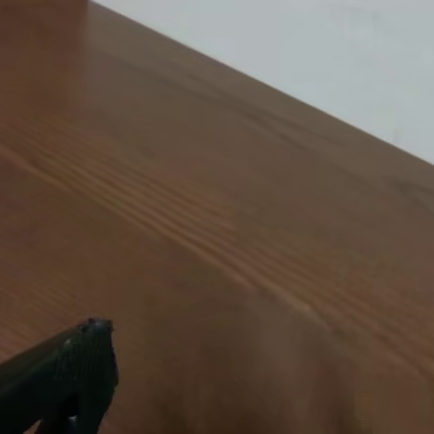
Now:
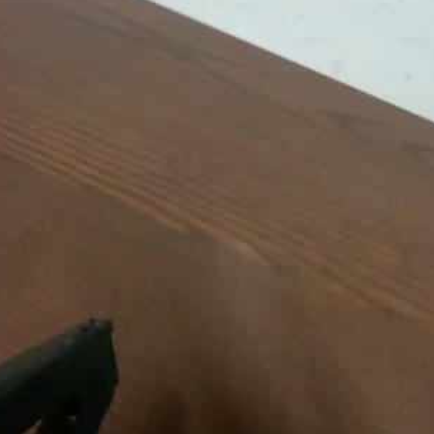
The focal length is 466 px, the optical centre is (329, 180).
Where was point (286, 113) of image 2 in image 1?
[348, 178]
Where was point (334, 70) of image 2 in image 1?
[395, 138]
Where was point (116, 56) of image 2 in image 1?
[198, 118]
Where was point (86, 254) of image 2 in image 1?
[164, 303]
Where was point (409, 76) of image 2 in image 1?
out of view
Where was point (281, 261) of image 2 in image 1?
[340, 325]
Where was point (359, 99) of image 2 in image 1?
[417, 166]
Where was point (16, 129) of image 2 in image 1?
[111, 182]
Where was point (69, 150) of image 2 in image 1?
[154, 204]
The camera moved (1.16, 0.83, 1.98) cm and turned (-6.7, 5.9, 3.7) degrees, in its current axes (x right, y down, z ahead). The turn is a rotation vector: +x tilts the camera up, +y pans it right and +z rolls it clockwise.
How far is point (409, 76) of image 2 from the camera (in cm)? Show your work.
In image 1: out of view, so can't triangulate
Depth: about 58.4 cm
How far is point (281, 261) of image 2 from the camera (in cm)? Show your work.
In image 1: (340, 325)
Lens distortion: small
Without the rotation = (340, 325) rotated by (6.7, -5.9, -3.7) degrees = (300, 268)
Parallax in x = 300 - 281 = 19 px
Pixels from centre = 300 - 329 = -29 px
Depth = (focal length * move right - pixels from centre * move ahead) / parallax = (466 * 1.16 - (-29) * 1.98) / 19 = (540.56 - (-57.42)) / 19 = 597.98 / 19 = 31.5 cm
